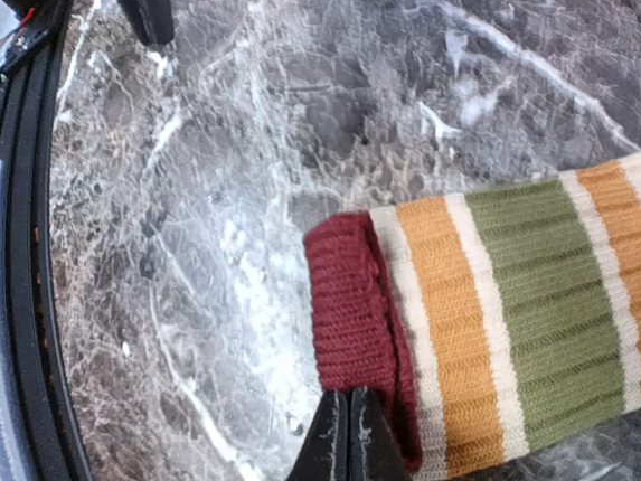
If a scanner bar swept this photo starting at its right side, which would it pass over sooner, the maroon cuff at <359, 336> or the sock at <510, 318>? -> the sock
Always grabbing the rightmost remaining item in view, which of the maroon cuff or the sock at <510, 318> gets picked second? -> the maroon cuff
